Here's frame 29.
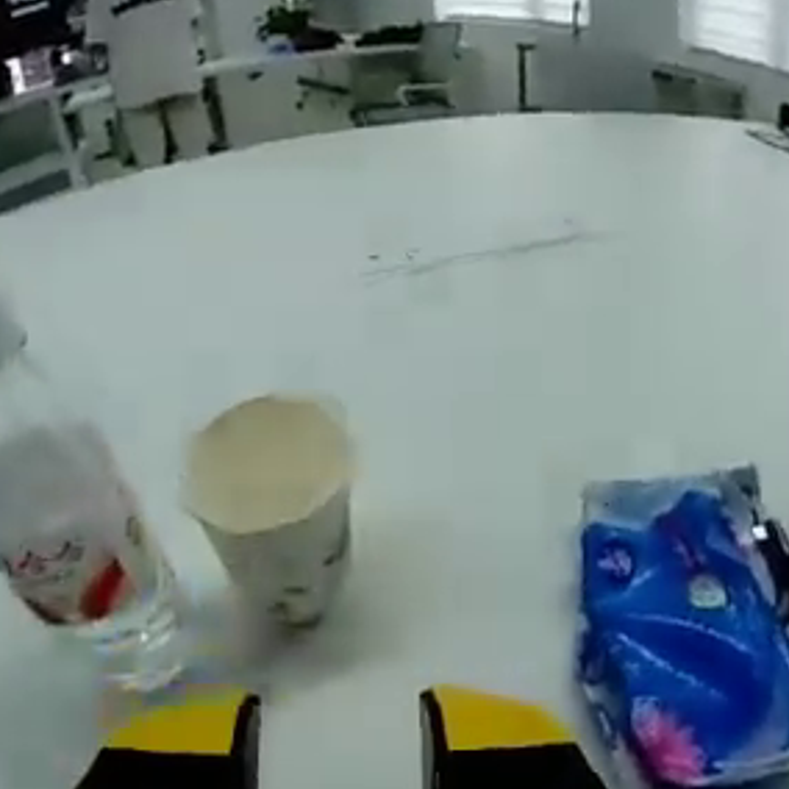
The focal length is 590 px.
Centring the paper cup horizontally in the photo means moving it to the right.
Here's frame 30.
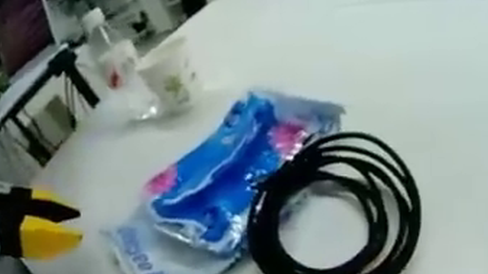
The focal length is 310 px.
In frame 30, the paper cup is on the left.
